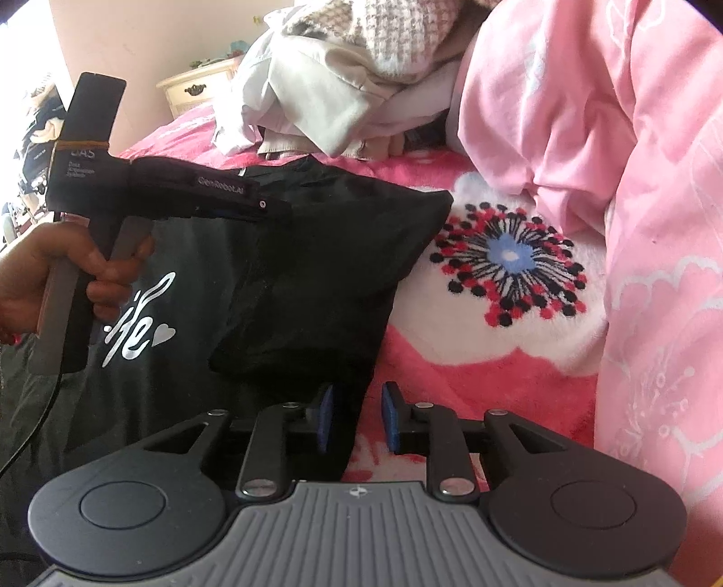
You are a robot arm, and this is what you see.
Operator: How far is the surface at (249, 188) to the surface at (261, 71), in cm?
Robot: 24.7cm
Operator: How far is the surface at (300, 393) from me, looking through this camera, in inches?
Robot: 6.6in
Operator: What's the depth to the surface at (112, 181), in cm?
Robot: 13.6cm
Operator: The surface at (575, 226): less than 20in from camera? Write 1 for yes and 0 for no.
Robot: 1
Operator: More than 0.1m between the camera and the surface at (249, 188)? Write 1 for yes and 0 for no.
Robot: 1
